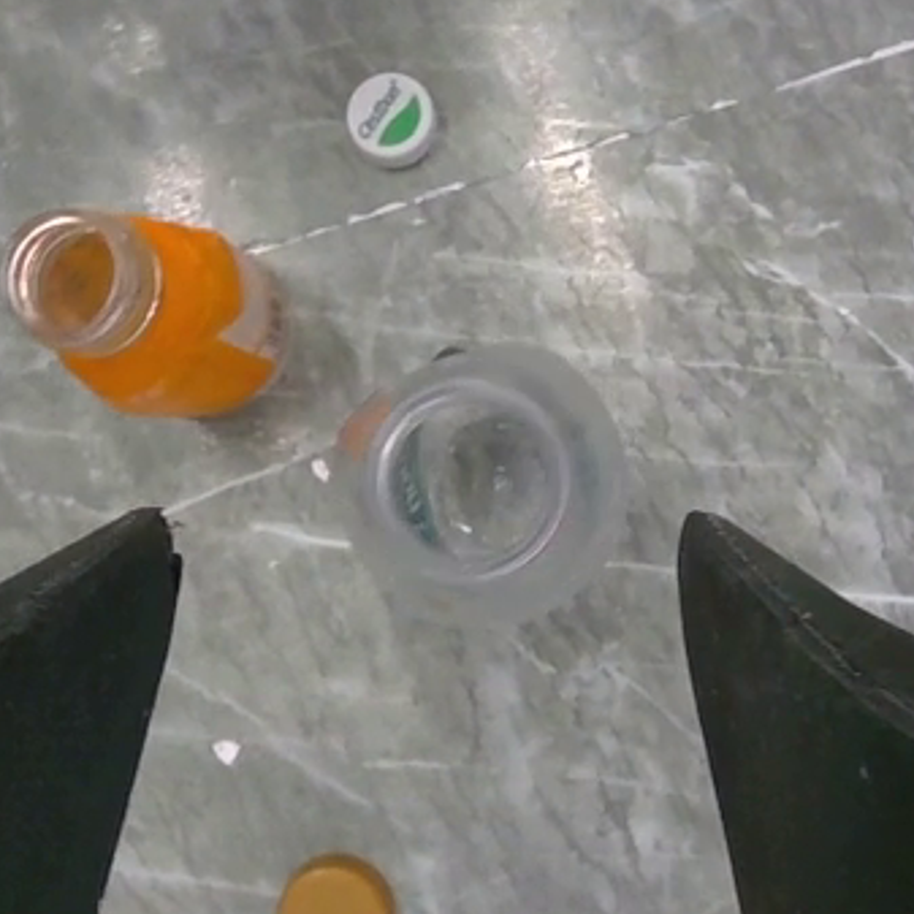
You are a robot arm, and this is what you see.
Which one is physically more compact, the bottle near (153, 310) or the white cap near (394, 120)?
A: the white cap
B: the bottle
A
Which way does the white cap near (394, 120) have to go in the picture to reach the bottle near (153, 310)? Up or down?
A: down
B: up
A
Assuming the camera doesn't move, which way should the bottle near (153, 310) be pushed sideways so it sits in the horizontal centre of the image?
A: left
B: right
B
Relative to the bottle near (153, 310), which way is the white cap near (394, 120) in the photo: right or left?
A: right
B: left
A
